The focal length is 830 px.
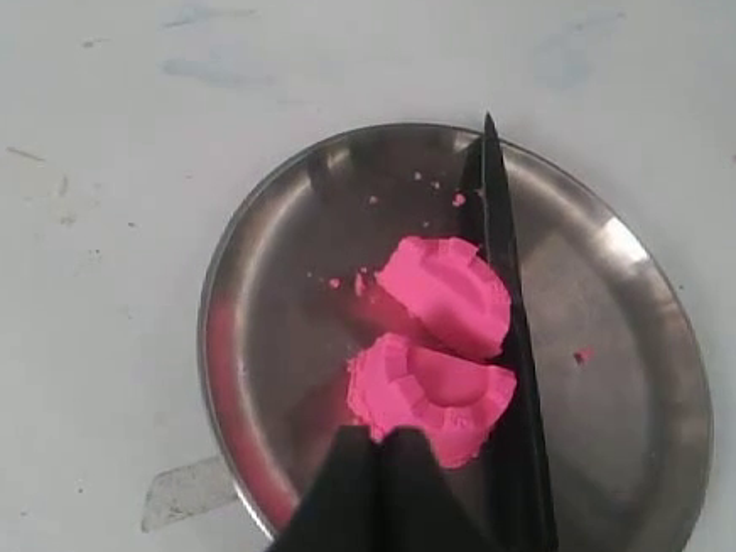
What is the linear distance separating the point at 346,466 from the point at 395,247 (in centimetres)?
32.7

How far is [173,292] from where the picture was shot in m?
0.38

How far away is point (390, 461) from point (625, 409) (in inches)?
13.66

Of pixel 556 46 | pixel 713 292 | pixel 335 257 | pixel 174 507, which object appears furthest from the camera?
pixel 556 46

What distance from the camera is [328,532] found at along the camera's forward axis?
0.283 feet

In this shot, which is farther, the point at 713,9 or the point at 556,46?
the point at 713,9

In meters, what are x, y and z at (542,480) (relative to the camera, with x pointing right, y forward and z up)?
(0.081, 0.388, -0.095)

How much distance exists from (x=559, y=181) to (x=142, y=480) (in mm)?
271

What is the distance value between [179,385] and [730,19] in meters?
0.48

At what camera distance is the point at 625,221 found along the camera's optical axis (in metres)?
0.48

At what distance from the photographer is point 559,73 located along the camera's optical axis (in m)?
0.53

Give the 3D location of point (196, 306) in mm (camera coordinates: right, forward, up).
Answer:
(-78, 380, -14)

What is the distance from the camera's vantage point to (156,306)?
37.5cm

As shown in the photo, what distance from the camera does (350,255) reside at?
0.41 m

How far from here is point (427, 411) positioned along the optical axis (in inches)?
13.76

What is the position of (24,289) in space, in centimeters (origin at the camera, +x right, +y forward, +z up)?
(-14.8, 36.1, -0.6)

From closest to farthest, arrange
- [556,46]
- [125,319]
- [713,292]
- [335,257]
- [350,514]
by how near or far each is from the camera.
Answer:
1. [350,514]
2. [125,319]
3. [335,257]
4. [713,292]
5. [556,46]

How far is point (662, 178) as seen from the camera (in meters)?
0.51

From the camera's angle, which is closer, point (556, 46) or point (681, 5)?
point (556, 46)

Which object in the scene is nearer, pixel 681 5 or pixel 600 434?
pixel 600 434

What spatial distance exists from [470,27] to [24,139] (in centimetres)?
27.6

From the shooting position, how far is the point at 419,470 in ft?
0.33

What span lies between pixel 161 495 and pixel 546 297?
21.8cm
